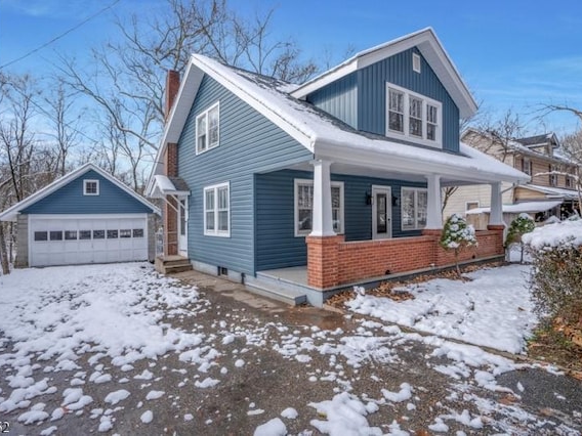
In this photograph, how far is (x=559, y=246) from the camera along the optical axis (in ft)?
13.0

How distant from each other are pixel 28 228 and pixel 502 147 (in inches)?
1028

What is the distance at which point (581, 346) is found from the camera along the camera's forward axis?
376cm

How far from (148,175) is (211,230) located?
74.0 ft

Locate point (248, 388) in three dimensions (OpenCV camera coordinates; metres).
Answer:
(-0.43, 1.70, 3.25)

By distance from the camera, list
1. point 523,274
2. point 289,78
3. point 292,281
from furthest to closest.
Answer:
point 289,78, point 523,274, point 292,281

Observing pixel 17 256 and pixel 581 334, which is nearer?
pixel 581 334

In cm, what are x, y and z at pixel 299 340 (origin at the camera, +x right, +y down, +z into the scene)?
(12, 170, 456)

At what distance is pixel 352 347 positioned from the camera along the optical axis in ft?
13.9

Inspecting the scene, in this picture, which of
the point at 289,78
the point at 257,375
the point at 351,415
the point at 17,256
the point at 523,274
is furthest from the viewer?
the point at 289,78

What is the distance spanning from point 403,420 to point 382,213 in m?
9.20

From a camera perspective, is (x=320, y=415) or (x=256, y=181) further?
(x=256, y=181)

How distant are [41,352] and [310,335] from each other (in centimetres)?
364

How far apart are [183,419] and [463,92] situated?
39.5ft

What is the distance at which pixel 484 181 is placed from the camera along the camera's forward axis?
36.9 feet

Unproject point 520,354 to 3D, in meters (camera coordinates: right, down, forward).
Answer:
(2.64, 1.58, 3.86)

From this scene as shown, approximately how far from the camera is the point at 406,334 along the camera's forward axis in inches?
184

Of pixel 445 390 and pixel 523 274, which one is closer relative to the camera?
pixel 445 390

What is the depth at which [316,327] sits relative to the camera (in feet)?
16.7

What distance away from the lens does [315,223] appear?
6.42 meters

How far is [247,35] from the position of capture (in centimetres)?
2058

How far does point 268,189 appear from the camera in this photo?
8.24 m

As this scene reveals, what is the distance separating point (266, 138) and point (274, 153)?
49cm
